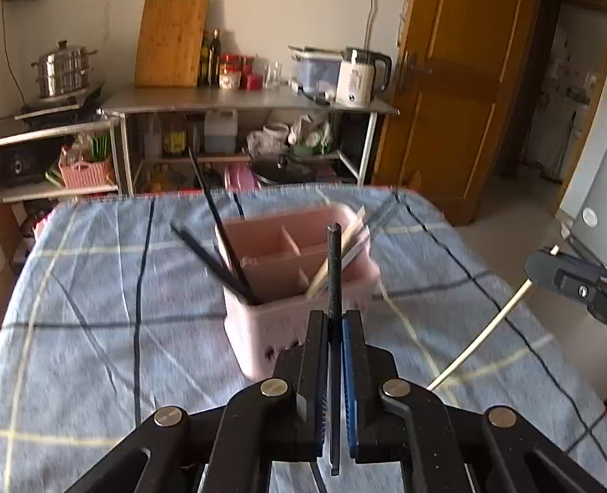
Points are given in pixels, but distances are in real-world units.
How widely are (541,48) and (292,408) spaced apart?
352.9 cm

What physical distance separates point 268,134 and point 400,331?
135.7 centimetres

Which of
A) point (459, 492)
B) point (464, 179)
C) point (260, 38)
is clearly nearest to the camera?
point (459, 492)

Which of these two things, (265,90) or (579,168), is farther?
(579,168)

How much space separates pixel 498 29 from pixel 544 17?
5.557ft

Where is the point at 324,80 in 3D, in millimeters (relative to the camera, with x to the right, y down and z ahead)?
(80, -736, 1400)

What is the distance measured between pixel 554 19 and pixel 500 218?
211.6 centimetres

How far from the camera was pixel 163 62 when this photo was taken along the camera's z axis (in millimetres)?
1294

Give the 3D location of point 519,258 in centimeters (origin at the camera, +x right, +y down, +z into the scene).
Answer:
(134.4, 8.9, 183.9)

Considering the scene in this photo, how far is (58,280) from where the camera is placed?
1.331ft

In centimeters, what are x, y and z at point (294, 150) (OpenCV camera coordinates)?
(-4.8, -46.7, 163.1)

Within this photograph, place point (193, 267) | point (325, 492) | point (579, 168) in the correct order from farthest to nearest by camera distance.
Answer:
point (579, 168) > point (193, 267) > point (325, 492)

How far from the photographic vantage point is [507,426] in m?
0.060

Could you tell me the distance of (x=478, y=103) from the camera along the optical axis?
4.940ft

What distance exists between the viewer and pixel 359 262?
36.2 centimetres

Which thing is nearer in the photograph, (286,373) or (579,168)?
(286,373)

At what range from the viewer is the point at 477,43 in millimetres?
1285

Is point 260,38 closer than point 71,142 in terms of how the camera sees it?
No

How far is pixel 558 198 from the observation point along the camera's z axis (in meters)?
2.335

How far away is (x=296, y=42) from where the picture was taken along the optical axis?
4.763ft

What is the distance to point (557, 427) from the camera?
28.5cm

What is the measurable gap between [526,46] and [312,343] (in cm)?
204.6

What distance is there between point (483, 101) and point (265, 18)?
3.901 feet
